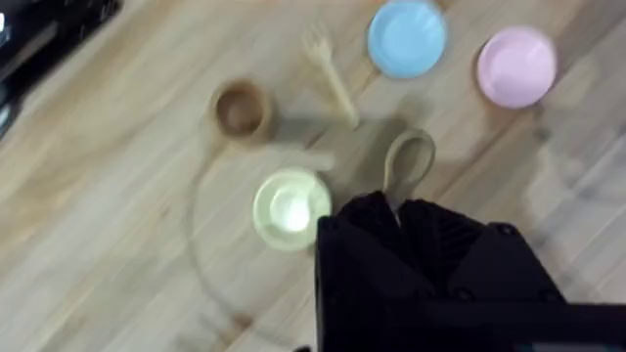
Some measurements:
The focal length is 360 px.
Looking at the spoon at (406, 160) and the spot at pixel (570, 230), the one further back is the spot at pixel (570, 230).
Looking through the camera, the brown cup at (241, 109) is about 13 inches away.
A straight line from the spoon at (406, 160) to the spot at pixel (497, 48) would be 10 inches long.
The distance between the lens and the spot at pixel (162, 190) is 15 inches.
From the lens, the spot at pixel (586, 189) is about 15 inches away.
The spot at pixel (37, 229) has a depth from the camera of 15 inches.
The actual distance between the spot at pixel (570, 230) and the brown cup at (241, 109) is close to 14 inches.
